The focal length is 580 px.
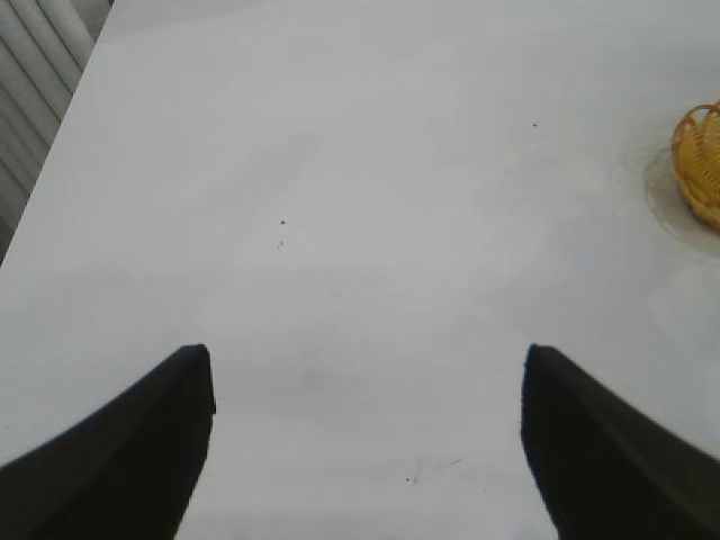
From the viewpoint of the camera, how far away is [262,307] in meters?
0.387

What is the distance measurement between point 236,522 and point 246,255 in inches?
6.85

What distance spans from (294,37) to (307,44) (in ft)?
0.055

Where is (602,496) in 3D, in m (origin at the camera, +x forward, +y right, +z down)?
(0.087, 0.035, 0.036)

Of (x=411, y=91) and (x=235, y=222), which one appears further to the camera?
(x=411, y=91)

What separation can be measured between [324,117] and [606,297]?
26.4 centimetres

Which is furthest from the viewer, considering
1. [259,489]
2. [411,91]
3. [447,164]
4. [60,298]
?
[411,91]

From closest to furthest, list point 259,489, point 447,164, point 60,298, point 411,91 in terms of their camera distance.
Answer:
point 259,489
point 60,298
point 447,164
point 411,91

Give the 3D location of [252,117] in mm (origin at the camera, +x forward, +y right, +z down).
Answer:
(492, -97, -116)

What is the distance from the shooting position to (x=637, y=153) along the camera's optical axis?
0.463 m

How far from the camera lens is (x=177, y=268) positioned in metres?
0.406

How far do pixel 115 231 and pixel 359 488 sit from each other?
254mm

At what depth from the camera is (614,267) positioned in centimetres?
40.1

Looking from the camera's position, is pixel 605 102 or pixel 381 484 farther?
pixel 605 102

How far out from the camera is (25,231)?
427mm

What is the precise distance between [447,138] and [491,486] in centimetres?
27.0

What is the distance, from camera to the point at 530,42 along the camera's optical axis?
546mm

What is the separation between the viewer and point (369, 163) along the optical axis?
18.14 inches

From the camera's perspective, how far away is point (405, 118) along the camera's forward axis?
490mm

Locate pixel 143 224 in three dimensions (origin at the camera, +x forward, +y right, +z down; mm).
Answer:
(429, -164, -23)

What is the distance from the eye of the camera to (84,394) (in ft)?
1.165

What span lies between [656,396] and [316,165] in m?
0.285

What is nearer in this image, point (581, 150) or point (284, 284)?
point (284, 284)
